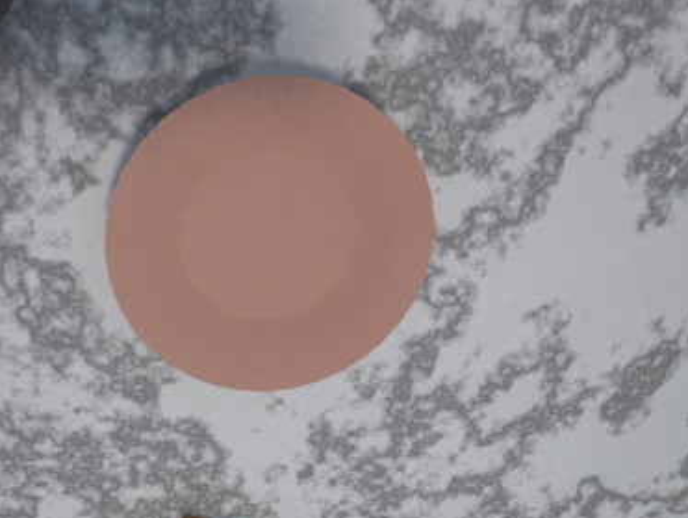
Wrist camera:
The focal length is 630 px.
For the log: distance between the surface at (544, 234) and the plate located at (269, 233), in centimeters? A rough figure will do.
17 centimeters
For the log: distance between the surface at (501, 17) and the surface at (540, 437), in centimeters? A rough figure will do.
28 centimeters
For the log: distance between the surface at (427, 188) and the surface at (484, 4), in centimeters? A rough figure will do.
9 centimeters
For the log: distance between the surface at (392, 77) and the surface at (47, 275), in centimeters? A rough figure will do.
21 centimeters
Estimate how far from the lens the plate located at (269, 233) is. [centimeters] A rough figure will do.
35 centimeters
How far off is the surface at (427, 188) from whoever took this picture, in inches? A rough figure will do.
14 inches
